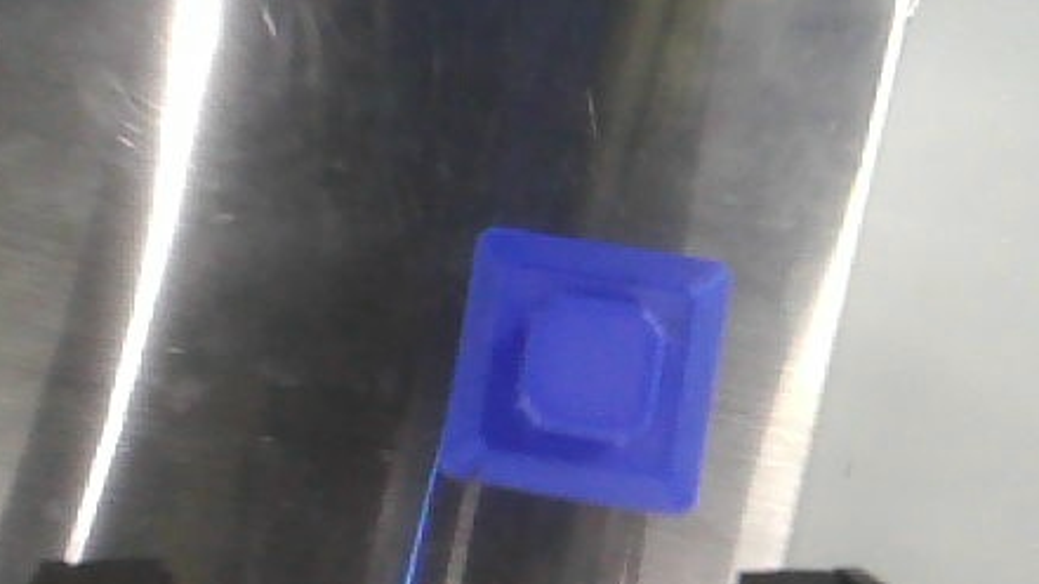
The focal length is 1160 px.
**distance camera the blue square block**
About 194 millimeters

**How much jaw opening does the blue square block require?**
About 44 millimeters

